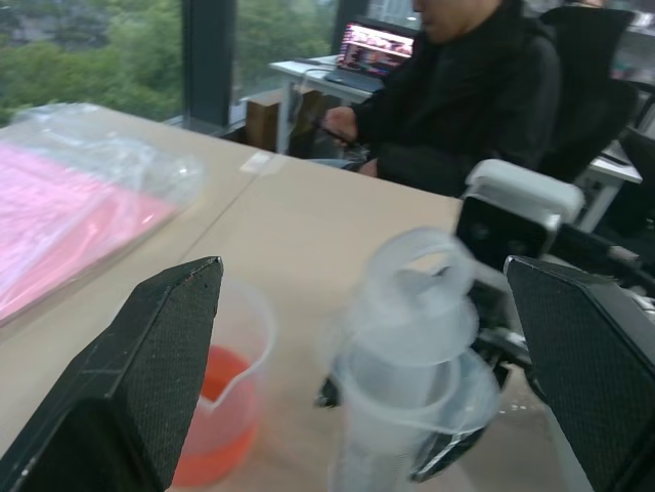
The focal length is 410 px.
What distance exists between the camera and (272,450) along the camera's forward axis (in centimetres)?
27.0

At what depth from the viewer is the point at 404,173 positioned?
84.6 centimetres

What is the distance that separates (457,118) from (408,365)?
85.9 cm

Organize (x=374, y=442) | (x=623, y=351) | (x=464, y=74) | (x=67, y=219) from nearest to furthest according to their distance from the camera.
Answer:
(x=623, y=351)
(x=374, y=442)
(x=67, y=219)
(x=464, y=74)

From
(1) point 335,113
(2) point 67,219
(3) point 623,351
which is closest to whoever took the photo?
(3) point 623,351

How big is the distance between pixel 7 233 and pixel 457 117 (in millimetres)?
825

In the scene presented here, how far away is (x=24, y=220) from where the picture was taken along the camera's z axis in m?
0.39

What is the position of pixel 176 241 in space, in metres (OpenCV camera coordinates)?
(-0.165, -0.006, 0.438)

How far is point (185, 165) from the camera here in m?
0.50

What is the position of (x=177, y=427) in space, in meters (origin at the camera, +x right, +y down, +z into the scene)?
(-0.027, 0.033, 0.072)

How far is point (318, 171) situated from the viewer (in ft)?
2.15

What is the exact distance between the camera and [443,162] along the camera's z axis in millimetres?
846

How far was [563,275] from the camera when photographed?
3.22 inches

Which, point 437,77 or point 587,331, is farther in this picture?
point 437,77

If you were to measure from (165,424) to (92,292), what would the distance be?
13.47 inches

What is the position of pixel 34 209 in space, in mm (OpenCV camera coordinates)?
(-298, -38, 404)

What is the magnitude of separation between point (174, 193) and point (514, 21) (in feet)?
2.55

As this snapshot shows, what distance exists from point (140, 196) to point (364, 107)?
772 millimetres

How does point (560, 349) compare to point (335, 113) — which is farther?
point (335, 113)

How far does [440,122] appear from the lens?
903 millimetres

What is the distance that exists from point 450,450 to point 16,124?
628 millimetres

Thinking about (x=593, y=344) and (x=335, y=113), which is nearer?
(x=593, y=344)

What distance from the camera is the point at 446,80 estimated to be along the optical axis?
88.9 cm
